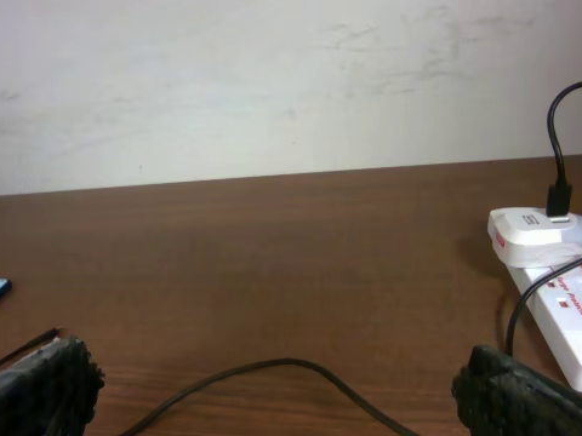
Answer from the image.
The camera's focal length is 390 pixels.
Operator: Guess how far the surface at (3, 211) is from the lens. In m, please.
Robot: It's roughly 0.654 m from the lens.
Operator: Estimate the camera's range to the surface at (309, 118). In m, please.
Robot: Depth: 0.593 m.
Operator: Find the distance between the surface at (67, 57) and the camera. In m, please.
Robot: Roughly 0.586 m from the viewpoint.
